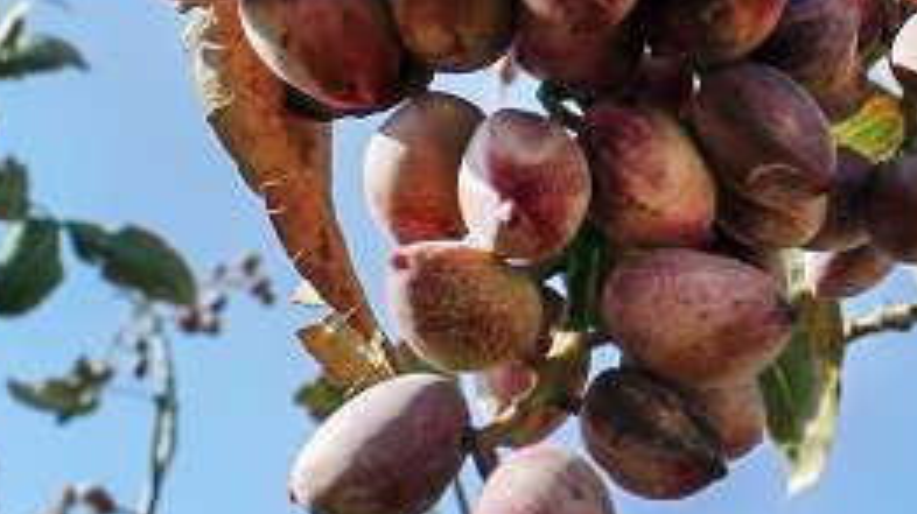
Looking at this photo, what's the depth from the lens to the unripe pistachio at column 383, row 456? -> 344 millimetres
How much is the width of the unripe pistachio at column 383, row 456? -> 14 millimetres
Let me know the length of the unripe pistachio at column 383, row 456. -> 20 millimetres
